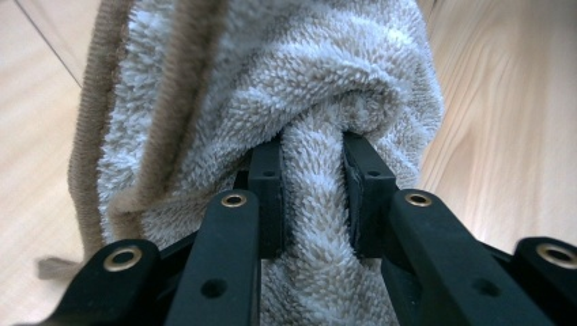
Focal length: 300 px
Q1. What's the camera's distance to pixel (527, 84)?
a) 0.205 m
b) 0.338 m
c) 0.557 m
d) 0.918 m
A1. a)

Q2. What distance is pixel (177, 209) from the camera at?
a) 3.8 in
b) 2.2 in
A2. a)

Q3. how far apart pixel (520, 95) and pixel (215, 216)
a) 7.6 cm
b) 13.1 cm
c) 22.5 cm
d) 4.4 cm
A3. c)

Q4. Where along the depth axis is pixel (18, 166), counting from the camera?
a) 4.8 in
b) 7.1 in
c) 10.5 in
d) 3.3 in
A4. b)

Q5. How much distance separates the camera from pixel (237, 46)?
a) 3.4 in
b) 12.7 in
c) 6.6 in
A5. a)

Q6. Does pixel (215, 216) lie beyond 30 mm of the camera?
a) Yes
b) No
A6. a)

